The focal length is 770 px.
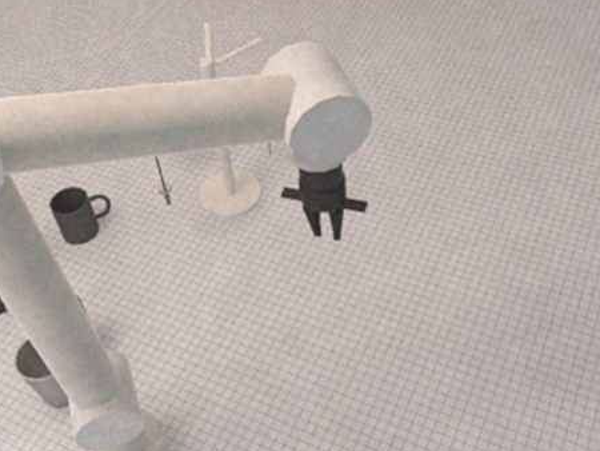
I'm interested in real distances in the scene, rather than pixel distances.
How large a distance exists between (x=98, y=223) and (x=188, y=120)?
33.03 inches

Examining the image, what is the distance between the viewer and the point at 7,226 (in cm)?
77.5

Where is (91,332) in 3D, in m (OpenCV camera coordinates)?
(-0.263, 0.135, 0.974)

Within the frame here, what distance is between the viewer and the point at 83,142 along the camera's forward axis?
73.4cm

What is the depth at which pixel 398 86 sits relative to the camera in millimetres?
1788

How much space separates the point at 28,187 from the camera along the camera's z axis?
5.398 ft

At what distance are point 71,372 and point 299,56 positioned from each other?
0.490 metres

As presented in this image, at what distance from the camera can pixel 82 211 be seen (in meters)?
1.474

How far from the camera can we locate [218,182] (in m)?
1.600

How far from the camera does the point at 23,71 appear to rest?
192.4 centimetres

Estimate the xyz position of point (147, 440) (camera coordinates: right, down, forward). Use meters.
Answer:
(-0.237, 0.334, 1.206)

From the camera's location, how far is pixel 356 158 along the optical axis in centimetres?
164.0

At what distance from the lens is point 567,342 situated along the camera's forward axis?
131.9 centimetres

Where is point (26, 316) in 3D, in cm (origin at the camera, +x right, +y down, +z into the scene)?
(-31.3, 10.5, 87.9)
